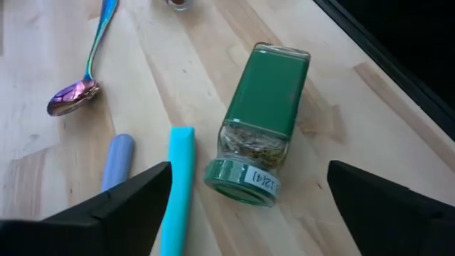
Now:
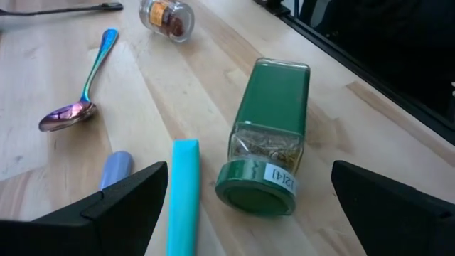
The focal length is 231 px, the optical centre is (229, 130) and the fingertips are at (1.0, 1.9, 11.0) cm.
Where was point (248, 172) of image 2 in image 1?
[230, 174]
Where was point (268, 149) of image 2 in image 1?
[254, 148]
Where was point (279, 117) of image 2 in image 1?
[268, 115]
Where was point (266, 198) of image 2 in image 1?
[248, 194]
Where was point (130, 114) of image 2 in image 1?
[132, 94]
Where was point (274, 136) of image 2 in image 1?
[261, 134]
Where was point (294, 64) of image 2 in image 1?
[294, 51]
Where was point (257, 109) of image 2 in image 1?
[246, 107]
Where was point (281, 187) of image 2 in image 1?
[260, 189]
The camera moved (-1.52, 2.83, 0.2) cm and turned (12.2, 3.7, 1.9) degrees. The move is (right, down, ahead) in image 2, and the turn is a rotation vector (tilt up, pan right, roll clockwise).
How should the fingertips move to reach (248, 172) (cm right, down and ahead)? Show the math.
In image 1: (230, 174)
Lens distortion: small
Without the rotation = (230, 174) rotated by (-12.2, -3.7, -1.9) degrees = (217, 228)
Shift in y = 228 - 172 = 56 px
Pixels from centre = 228 - 130 = 98 px
Depth = (focal length × move down - pixels from centre × move ahead) / shift = (231 × 2.83 - 98 × 0.2) / 56 = (653.73 - 19.6) / 56 = 634.13 / 56 = 11.3 cm
Right of the camera = (x - centre x) × depth / focal length = (248 - 229) × 11.3 / 231 = 0.9 cm
Down from the camera = (y - centre y) × depth / focal length = (172 - 130) × 11.3 / 231 = 2.1 cm
Offset = (right, down, depth) - fingertips = (0.9, 2.1, 11.3) - (1.0, 1.9, 11.0) = (-0.1, 0.2, 0.3) cm
Between the fingers? yes
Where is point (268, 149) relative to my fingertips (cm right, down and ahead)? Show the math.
In image 1: (254, 148)
Lens distortion: small
Without the rotation = (254, 148) rotated by (-12.2, -3.7, -1.9) degrees = (241, 198)
Shift in y = 198 - 149 = 49 px
Pixels from centre = 198 - 130 = 68 px
Depth = (focal length × move down - pixels from centre × move ahead) / shift = (231 × 2.83 - 68 × 0.2) / 49 = (653.73 - 13.6) / 49 = 640.13 / 49 = 13.1 cm
Right of the camera = (x - centre x) × depth / focal length = (268 - 229) × 13.1 / 231 = 2.2 cm
Down from the camera = (y - centre y) × depth / focal length = (149 - 130) × 13.1 / 231 = 1.1 cm
Offset = (right, down, depth) - fingertips = (2.2, 1.1, 13.1) - (1.0, 1.9, 11.0) = (1.2, -0.8, 2.1) cm
Between the fingers? no
